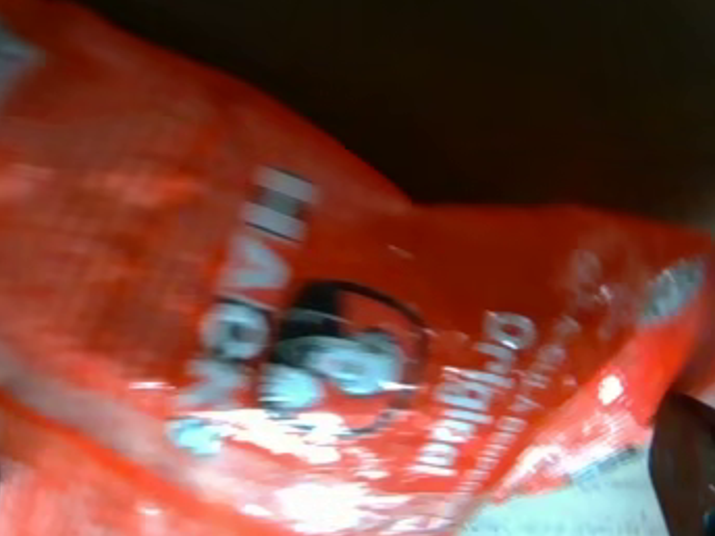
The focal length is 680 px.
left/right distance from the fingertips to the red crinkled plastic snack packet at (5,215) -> Left 1.3 in.
